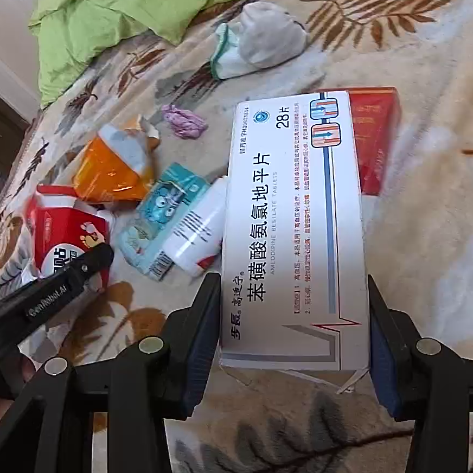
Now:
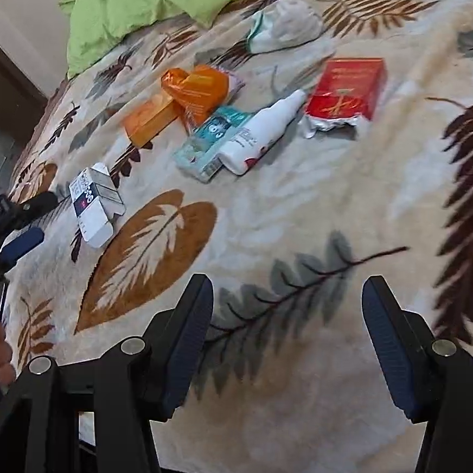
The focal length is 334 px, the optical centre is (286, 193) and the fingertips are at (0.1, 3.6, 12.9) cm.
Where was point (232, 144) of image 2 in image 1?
[177, 240]
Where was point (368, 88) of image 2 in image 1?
[375, 140]
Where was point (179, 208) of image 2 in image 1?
[129, 312]
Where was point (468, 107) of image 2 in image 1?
out of view
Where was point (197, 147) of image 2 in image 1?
[142, 232]
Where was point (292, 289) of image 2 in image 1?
[263, 465]
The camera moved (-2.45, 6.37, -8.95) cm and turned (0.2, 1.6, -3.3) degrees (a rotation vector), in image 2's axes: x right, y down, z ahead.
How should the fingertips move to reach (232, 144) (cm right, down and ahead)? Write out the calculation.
Same point in image 1: (177, 240)
Lens distortion: small
Corrected for the turn = (177, 240) rotated by (-0.2, -1.6, 3.3) degrees = (164, 235)
Shift in y = 235 - 144 = 91 px
Pixels from centre = 235 - 193 = 42 px
Depth = (focal length * move down - pixels from centre * move ahead) / shift = (334 * 6.37 - 42 * (-8.95)) / 91 = (2127.58 - (-375.9)) / 91 = 2503.48 / 91 = 27.5 cm
Right of the camera = (x - centre x) * depth / focal length = (232 - 286) * 27.5 / 334 = -4.4 cm
Down from the camera = (y - centre y) * depth / focal length = (144 - 193) * 27.5 / 334 = -4.0 cm
From the fingertips = (right, down, depth) - fingertips = (-4.4, -4.0, 27.5) - (0.1, 3.6, 12.9) = (-4.5, -7.6, 14.6) cm
Between the fingers? no
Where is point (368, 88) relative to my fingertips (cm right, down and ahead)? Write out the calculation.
Same point in image 1: (375, 140)
Lens distortion: too large to triangulate
Depth by eye: about 26.3 cm
Right of the camera: about 6.8 cm
Down from the camera: about -8.8 cm
From the fingertips = (right, down, depth) - fingertips = (6.8, -8.8, 26.3) - (0.1, 3.6, 12.9) = (6.7, -12.4, 13.4) cm
Between the fingers? no
